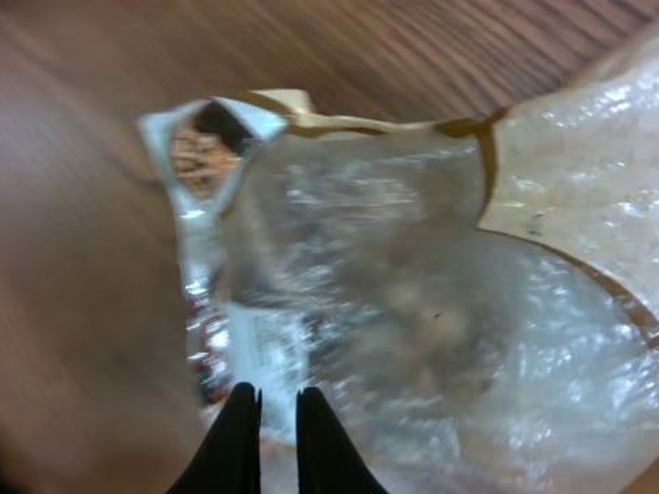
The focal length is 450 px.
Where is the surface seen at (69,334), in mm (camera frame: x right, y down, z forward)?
(-138, 46, 224)

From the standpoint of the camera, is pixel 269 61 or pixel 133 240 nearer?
pixel 269 61

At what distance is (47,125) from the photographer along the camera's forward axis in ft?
0.741

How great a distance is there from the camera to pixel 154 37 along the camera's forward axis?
0.201 metres

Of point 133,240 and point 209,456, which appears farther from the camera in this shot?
point 133,240

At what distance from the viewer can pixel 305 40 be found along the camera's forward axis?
0.579 feet

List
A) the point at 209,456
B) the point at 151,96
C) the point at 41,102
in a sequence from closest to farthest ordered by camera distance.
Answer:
1. the point at 209,456
2. the point at 151,96
3. the point at 41,102

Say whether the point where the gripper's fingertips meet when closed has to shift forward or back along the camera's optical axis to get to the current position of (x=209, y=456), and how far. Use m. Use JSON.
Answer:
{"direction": "back", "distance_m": 0.031}

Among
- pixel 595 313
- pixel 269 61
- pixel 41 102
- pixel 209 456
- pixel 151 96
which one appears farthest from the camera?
pixel 41 102

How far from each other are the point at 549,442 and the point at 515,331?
0.028 meters

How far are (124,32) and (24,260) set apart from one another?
135 mm

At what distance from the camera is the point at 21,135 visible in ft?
0.763

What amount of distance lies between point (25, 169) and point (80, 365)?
0.113 meters

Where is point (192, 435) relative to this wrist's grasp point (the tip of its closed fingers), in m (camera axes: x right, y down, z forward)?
(-0.054, 0.052, 0.105)

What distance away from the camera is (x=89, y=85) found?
21.5 cm

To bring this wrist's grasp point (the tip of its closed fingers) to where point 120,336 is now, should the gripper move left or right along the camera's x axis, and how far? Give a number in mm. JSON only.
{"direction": "left", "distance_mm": 95}

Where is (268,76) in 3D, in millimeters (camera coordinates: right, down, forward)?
(-25, -71, 182)

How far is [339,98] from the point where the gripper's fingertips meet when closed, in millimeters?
121

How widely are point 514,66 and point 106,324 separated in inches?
8.24

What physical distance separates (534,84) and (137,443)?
0.227 m

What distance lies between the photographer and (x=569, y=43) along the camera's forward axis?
148 mm

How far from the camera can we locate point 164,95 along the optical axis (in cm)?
20.0

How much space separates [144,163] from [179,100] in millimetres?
34

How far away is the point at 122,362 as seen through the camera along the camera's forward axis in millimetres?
212

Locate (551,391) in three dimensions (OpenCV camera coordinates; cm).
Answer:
(5.3, 3.5, 11.1)

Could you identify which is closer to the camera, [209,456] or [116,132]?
[209,456]

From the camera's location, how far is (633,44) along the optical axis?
0.465ft
